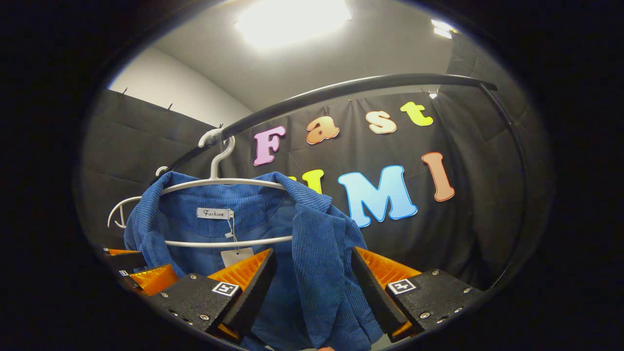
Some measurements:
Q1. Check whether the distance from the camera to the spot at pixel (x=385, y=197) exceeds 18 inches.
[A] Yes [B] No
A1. A

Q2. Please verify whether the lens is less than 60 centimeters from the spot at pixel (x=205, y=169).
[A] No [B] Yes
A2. A

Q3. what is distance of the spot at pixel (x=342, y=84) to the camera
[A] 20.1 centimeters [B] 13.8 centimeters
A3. B

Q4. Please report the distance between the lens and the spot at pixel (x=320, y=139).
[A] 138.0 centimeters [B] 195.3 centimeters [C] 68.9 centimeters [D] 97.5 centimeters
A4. D

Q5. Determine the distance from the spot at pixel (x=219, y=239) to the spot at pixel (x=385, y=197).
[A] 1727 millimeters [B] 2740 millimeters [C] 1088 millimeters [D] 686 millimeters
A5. D

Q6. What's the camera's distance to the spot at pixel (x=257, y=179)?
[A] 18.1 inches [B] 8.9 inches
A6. B

